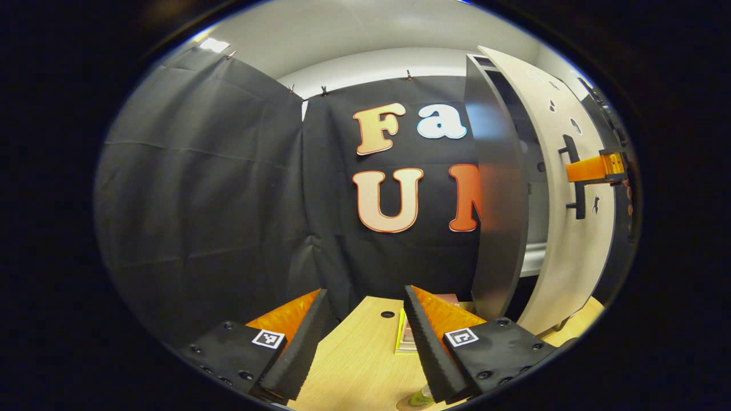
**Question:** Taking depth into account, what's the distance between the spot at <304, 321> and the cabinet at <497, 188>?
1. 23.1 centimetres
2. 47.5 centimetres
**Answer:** 2.

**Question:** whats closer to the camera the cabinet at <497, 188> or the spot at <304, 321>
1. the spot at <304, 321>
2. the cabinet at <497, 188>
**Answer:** 1.

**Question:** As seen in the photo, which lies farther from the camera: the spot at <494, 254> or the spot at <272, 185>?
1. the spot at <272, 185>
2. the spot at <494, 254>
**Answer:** 1.

